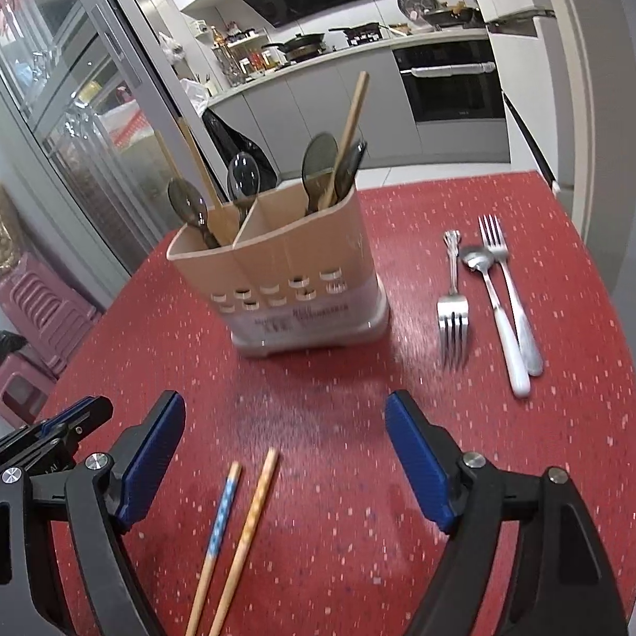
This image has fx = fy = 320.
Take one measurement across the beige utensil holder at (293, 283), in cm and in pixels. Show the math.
Real size ≈ 13.6 cm
Edges: (255, 202), (297, 348)
Size in pixels = sqrt((297 - 255)^2 + (348 - 202)^2) = 152 px
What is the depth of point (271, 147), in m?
2.068
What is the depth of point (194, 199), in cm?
27.9
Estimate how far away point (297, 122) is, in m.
1.827
